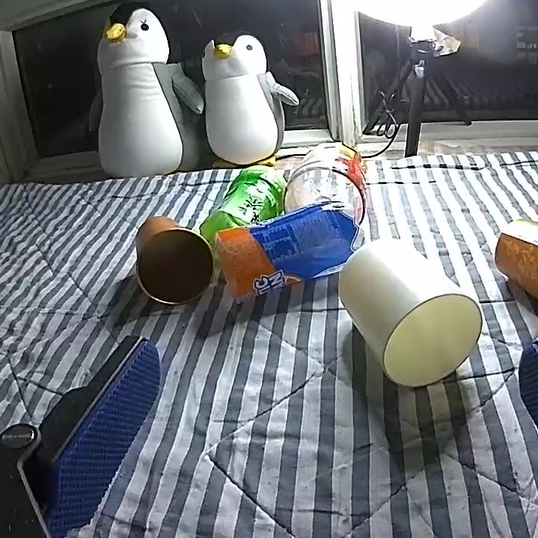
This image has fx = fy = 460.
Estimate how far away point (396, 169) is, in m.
0.636
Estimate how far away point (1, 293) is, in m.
0.422
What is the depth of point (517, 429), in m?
0.252
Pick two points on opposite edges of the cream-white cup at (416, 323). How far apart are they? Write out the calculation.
True size ≈ 11.0 cm
Endpoints: (349, 258), (459, 364)
Size in pixels = √((459 − 349)² + (364 − 258)²) = 153 px
